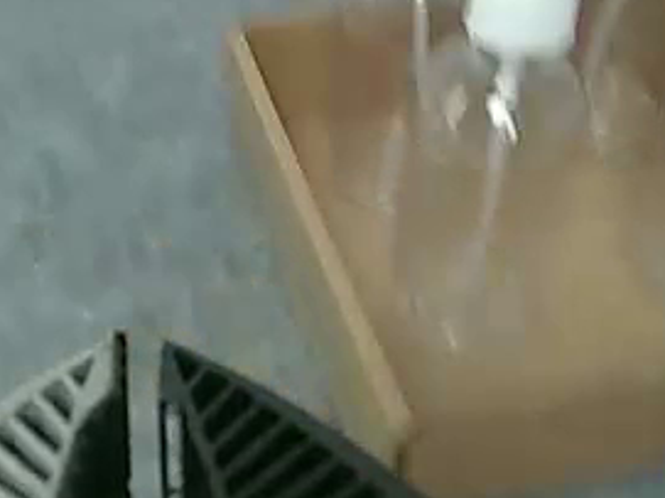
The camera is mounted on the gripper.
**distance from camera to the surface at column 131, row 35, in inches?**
16 in

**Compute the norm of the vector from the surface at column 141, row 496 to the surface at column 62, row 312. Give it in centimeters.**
7 cm

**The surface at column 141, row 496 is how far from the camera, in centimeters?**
29 cm

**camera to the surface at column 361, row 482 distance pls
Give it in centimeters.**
11 cm

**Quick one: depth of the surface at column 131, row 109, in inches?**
15 in

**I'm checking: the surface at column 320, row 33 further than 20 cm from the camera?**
yes

